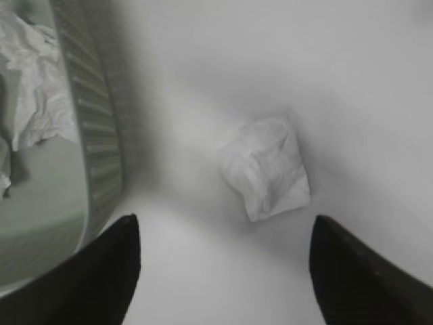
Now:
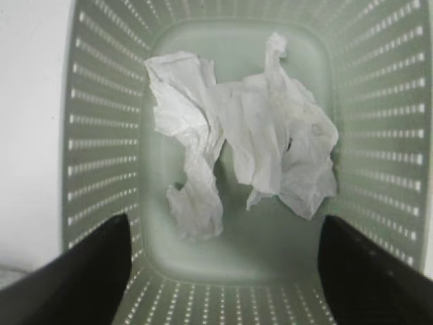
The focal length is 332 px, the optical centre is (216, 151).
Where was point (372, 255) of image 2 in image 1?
on the gripper
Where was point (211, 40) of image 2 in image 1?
out of view
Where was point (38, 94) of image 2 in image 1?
out of view
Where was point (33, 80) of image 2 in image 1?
out of view
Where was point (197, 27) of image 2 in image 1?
out of view
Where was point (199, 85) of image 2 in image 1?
out of view
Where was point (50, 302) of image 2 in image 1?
on the gripper
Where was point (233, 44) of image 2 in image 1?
out of view
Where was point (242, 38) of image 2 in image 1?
out of view
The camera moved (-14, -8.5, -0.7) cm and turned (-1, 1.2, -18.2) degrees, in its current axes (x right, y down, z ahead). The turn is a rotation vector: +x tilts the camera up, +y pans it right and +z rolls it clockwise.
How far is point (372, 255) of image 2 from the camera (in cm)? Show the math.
Match in image 1: it moves with the camera, so can't triangulate
Estimated depth ≈ 8.9 cm
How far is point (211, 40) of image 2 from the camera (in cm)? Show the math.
Match in image 1: out of view, so can't triangulate
Estimated depth ≈ 22.6 cm
